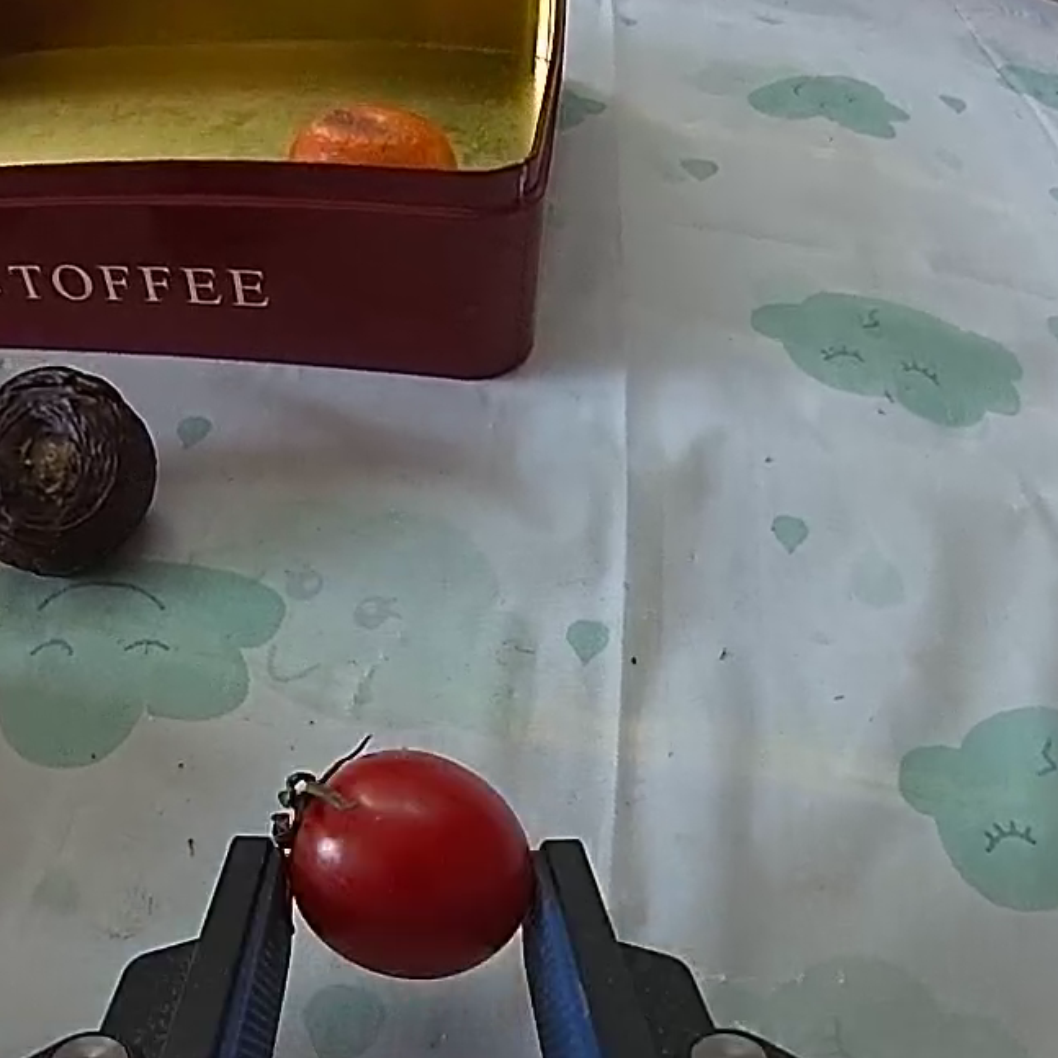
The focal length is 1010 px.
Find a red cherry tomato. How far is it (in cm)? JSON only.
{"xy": [411, 862], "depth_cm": 10.7}
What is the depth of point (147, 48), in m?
0.32
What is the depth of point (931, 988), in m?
0.14
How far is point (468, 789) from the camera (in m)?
0.11
